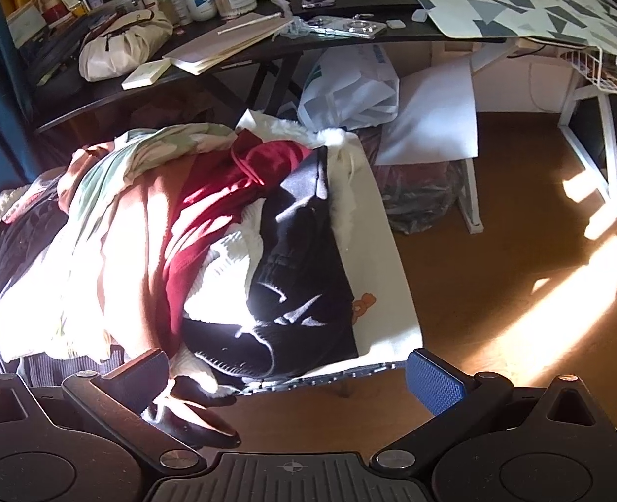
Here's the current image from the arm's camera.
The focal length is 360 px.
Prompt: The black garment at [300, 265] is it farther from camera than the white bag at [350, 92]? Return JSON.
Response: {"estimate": false}

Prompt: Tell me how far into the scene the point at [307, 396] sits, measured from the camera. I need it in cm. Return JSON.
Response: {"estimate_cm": 96.1}

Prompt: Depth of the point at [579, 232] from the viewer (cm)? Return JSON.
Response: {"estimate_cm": 112.4}

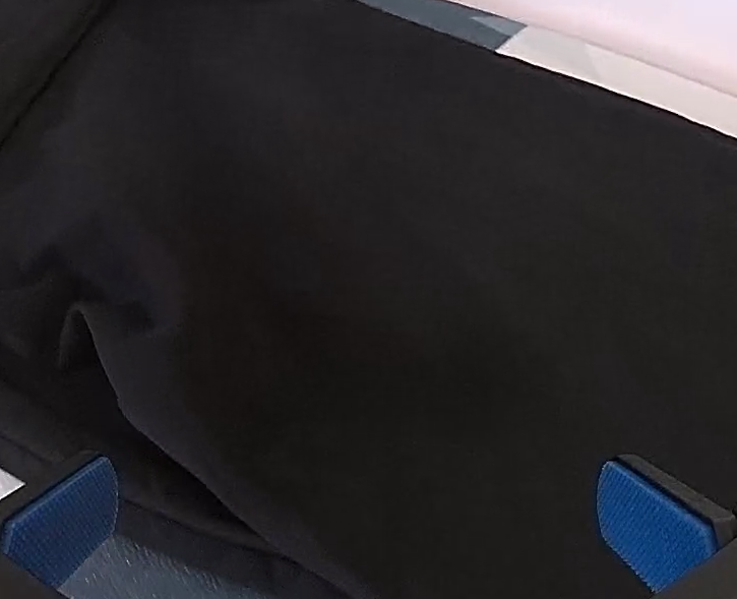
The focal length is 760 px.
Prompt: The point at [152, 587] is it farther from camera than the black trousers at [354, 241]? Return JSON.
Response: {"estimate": false}

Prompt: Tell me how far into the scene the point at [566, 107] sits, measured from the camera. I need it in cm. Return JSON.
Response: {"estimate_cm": 36.6}

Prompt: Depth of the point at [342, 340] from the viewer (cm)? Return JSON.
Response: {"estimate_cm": 28.3}

